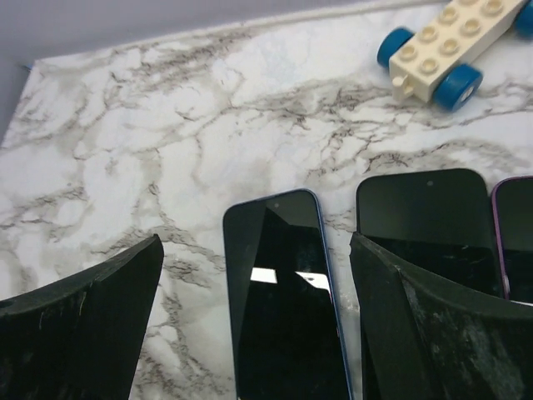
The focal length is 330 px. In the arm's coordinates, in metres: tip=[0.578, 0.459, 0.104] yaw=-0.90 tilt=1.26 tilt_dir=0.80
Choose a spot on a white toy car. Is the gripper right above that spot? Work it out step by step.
White toy car: pixel (450, 41)
Spot straight below the gripper: (299, 267)
Error right in the picture ≈ 0.105 m
Error up in the picture ≈ 0.118 m
Picture right, in the arm's axes = (cos(yaw), sin(yaw)) = (cos(-0.90), sin(-0.90)) = (0.622, -0.783)
Picture up, in the arm's axes = (-sin(yaw), cos(yaw)) = (0.783, 0.622)
Move = error right · picture right + error up · picture up = 0.105 · (0.622, -0.783) + 0.118 · (0.783, 0.622) = (0.158, -0.009) m
Target = tip + move = (0.578, 0.459) + (0.158, -0.009) = (0.736, 0.450) m
Distance to move = √(0.158² + (-0.009)²) = 0.158 m
Lined up (within 0.02 m)? 0.158 ≥ 0.02, so no
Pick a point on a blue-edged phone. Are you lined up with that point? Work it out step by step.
Blue-edged phone: pixel (284, 309)
Spot straight below the gripper: (299, 267)
Error right in the picture ≈ -0.012 m
Error up in the picture ≈ -0.025 m
Picture right, in the arm's axes = (cos(yaw), sin(yaw)) = (cos(-0.90), sin(-0.90)) = (0.622, -0.783)
Picture up, in the arm's axes = (-sin(yaw), cos(yaw)) = (0.783, 0.622)
Move = error right · picture right + error up · picture up = -0.012 · (0.622, -0.783) + (-0.025) · (0.783, 0.622) = (-0.027, -0.006) m
Target = tip + move = (0.578, 0.459) + (-0.027, -0.006) = (0.551, 0.453) m
Distance to move = √((-0.027)² + (-0.006)²) = 0.028 m
Lined up (within 0.02 m)? 0.028 ≥ 0.02, so no
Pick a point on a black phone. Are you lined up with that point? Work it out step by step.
Black phone: pixel (424, 212)
Spot straight below the gripper: (299, 267)
Error right in the picture ≈ 0.077 m
Error up in the picture ≈ 0.026 m
Picture right, in the arm's axes = (cos(yaw), sin(yaw)) = (cos(-0.90), sin(-0.90)) = (0.622, -0.783)
Picture up, in the arm's axes = (-sin(yaw), cos(yaw)) = (0.783, 0.622)
Move = error right · picture right + error up · picture up = 0.077 · (0.622, -0.783) + 0.026 · (0.783, 0.622) = (0.068, -0.044) m
Target = tip + move = (0.578, 0.459) + (0.068, -0.044) = (0.646, 0.415) m
Distance to move = √(0.068² + (-0.044)²) = 0.081 m
Lined up (within 0.02 m)? 0.081 ≥ 0.02, so no
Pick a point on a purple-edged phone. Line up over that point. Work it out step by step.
Purple-edged phone: pixel (517, 233)
Spot straight below the gripper: (299, 267)
Error right in the picture ≈ 0.119 m
Error up in the picture ≈ 0.008 m
Picture right, in the arm's axes = (cos(yaw), sin(yaw)) = (cos(-0.90), sin(-0.90)) = (0.622, -0.783)
Picture up, in the arm's axes = (-sin(yaw), cos(yaw)) = (0.783, 0.622)
Move = error right · picture right + error up · picture up = 0.119 · (0.622, -0.783) + 0.008 · (0.783, 0.622) = (0.080, -0.088) m
Target = tip + move = (0.578, 0.459) + (0.080, -0.088) = (0.658, 0.371) m
Distance to move = √(0.080² + (-0.088)²) = 0.119 m
Already lined up (within 0.02 m)? 0.119 ≥ 0.02, so no
